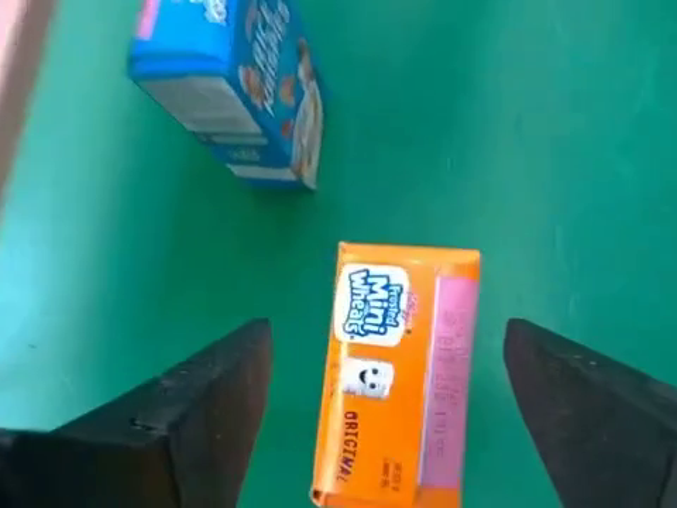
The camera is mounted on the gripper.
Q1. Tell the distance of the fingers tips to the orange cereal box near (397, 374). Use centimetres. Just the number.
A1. 1.5

